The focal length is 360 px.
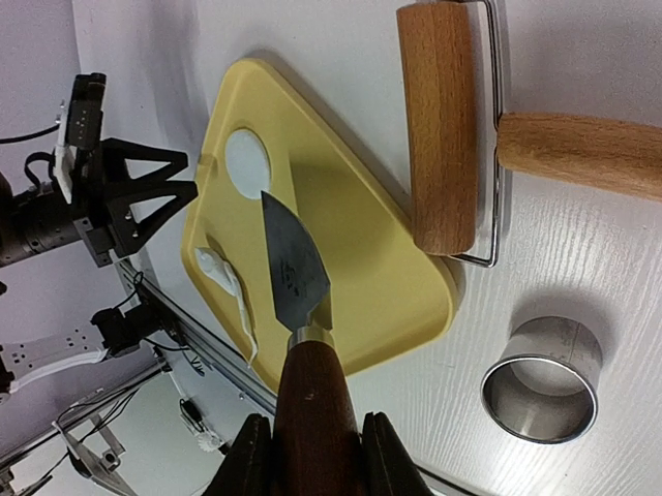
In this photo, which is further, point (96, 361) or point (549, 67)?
point (96, 361)

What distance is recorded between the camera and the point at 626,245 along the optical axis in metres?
0.112

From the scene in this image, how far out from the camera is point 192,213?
1.176ft

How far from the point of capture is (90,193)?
23.1 cm

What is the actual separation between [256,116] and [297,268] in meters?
0.117

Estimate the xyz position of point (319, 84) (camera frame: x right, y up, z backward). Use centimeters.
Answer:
(-0.3, 9.4, -19.0)

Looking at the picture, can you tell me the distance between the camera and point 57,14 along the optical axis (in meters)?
0.468

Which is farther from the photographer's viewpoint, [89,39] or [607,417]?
[89,39]

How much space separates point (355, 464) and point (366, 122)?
0.160 m

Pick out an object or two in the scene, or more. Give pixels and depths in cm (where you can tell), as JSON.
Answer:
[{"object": "wooden rolling pin", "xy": [437, 124], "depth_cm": 12.7}, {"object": "scraper", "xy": [295, 274], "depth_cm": 19.6}, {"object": "yellow tray", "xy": [383, 258], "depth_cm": 21.0}, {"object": "metal ring cutter", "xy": [540, 377]}]

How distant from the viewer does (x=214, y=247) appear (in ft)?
1.199

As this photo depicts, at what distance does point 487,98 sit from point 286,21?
12.9 cm

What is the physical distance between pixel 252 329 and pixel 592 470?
34.7 cm

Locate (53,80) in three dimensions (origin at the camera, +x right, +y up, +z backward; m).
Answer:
(-0.538, 0.335, -0.513)

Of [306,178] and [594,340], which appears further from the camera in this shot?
[306,178]

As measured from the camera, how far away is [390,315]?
0.226 metres

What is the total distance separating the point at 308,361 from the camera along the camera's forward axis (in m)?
0.116

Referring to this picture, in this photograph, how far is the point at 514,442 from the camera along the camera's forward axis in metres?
0.194
